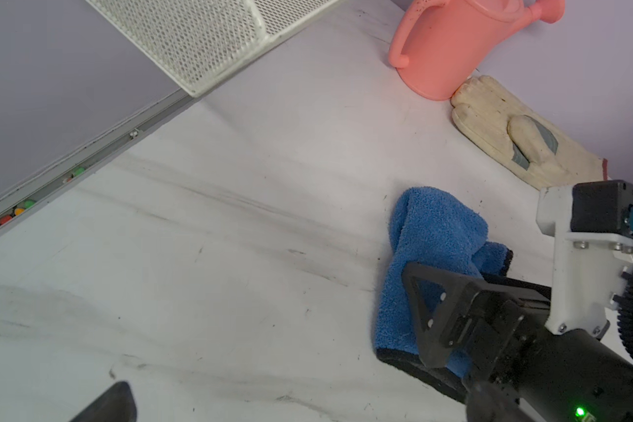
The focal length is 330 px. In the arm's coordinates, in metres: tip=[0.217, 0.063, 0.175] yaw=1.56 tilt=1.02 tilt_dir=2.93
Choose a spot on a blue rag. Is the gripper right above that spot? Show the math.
Blue rag: pixel (438, 230)
Going straight down, the gripper lands at: (235, 409)
Gap right in the picture ≈ 0.162 m
Gap up in the picture ≈ 0.131 m
Picture right, in the arm's axes = (cos(yaw), sin(yaw)) = (cos(1.56), sin(1.56)) = (0.011, 1.000)
Picture up, in the arm's axes = (-sin(yaw), cos(yaw)) = (-1.000, 0.011)
Move = gap right · picture right + gap up · picture up = 0.162 · (0.011, 1.000) + 0.131 · (-1.000, 0.011) = (-0.129, 0.163) m
Target = tip + move = (0.217, 0.063) + (-0.129, 0.163) = (0.088, 0.226) m
Distance to move = √((-0.129)² + 0.163²) = 0.208 m
Lined up (within 0.02 m)? 0.208 ≥ 0.02, so no
